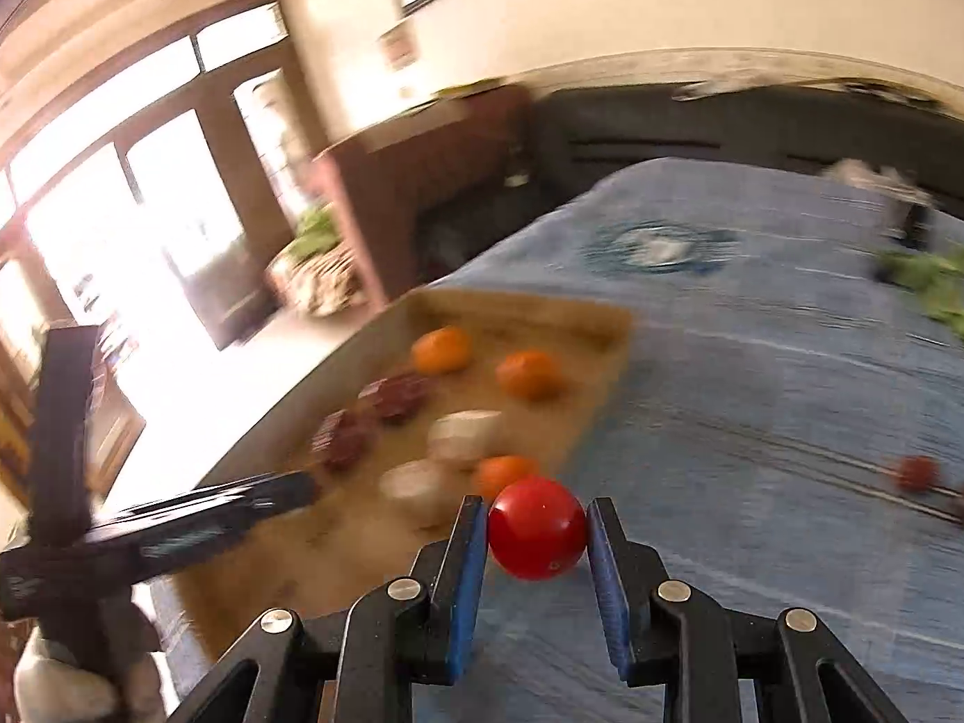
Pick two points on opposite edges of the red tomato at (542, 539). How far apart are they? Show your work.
True span ≈ 2.9 cm
Edge pixels: (512, 483), (559, 572)
Span in the image = √((559 − 512)² + (572 − 483)²) = 101 px
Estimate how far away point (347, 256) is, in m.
1.72
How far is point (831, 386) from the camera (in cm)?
21.7
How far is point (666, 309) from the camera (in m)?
0.32
